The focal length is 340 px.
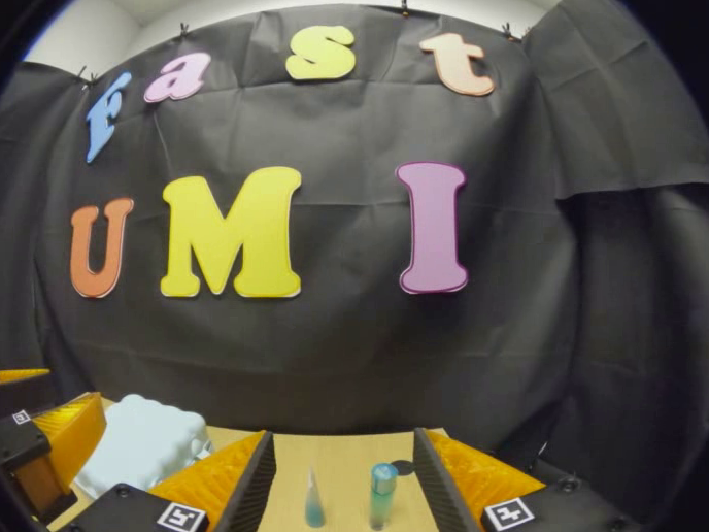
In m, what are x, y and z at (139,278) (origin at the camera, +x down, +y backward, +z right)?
(0.025, -0.680, -0.527)

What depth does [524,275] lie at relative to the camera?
0.73 meters

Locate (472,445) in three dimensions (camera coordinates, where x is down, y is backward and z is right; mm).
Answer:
(510, -676, 307)

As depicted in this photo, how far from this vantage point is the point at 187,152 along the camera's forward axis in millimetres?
722

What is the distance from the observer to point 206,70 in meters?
0.73

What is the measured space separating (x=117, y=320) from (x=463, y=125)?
1041 millimetres

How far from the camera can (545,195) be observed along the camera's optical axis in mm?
764

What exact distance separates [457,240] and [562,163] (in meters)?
0.49

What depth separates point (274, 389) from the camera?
2.216 ft

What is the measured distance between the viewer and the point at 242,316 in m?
0.69

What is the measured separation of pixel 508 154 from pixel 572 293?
17.79 inches

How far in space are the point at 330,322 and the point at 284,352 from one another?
0.13m

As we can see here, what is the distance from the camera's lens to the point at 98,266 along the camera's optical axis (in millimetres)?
683

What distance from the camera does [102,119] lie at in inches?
28.59

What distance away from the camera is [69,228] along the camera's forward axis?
67.2cm

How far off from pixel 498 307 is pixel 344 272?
1.215ft

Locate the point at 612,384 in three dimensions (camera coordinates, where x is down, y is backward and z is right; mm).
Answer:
(330, -606, 686)

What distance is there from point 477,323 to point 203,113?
3.037 feet
